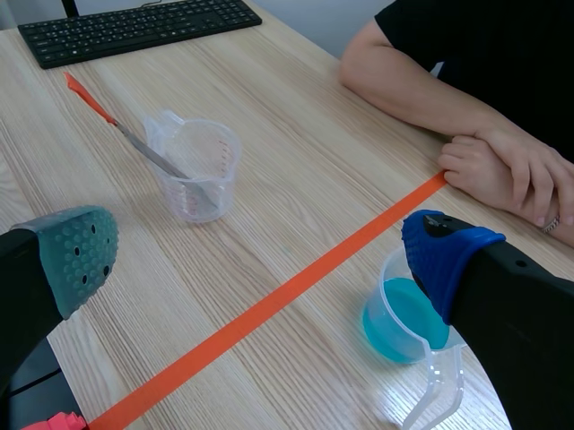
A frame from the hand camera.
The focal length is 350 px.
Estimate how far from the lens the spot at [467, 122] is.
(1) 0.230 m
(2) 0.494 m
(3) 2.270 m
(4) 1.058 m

2

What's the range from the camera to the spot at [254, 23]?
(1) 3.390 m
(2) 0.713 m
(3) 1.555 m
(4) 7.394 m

2

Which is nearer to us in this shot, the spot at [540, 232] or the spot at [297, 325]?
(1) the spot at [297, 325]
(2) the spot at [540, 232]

1

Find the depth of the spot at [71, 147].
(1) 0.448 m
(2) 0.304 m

1

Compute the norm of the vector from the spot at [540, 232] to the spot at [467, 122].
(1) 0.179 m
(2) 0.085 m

1

